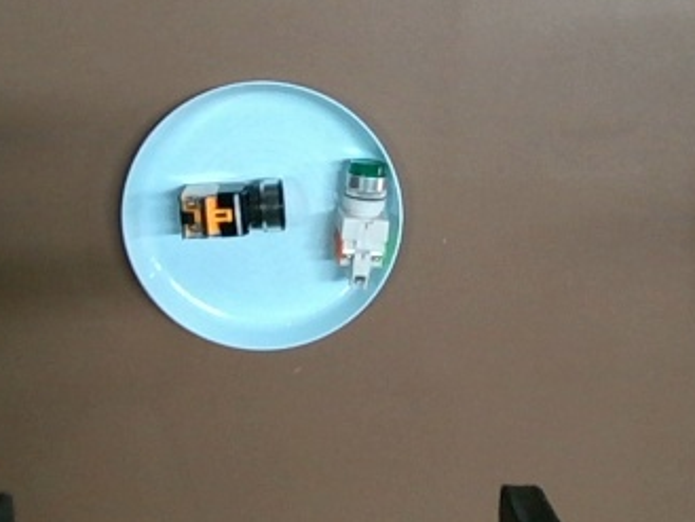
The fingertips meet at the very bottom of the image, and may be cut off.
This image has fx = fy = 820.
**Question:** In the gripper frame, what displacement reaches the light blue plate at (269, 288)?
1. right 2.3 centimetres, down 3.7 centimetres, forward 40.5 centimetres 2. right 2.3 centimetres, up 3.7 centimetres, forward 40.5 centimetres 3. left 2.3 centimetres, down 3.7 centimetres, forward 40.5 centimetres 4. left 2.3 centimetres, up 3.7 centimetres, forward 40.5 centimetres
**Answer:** 3. left 2.3 centimetres, down 3.7 centimetres, forward 40.5 centimetres

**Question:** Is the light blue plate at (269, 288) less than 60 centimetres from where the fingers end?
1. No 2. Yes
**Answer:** 2. Yes

